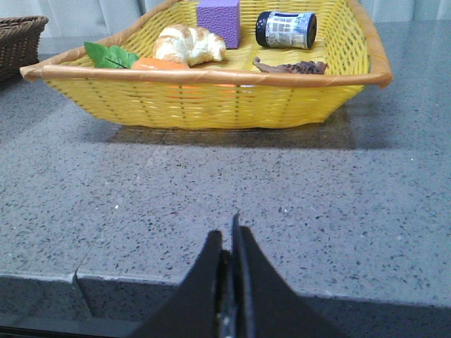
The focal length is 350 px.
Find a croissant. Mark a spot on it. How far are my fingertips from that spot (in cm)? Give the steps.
Where the fingertips would meet: pixel (232, 256), depth ≈ 11.7 cm
Croissant: pixel (187, 44), depth ≈ 45.7 cm
Ahead = object depth - fingertip depth = 45.7 - 11.7 = 34.0 cm
Right of the fingertips ≈ -5.0 cm
Down from the fingertips ≈ -18.5 cm
Distance = sqrt(ahead^2 + right^2 + down^2) = sqrt(34.0^2 + (-5.0)^2 + (-18.5)^2) = 39.0 cm
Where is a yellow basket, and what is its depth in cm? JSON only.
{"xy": [211, 98], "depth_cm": 27.6}
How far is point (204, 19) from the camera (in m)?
0.508
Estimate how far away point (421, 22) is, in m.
0.644
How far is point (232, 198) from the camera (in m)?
0.239
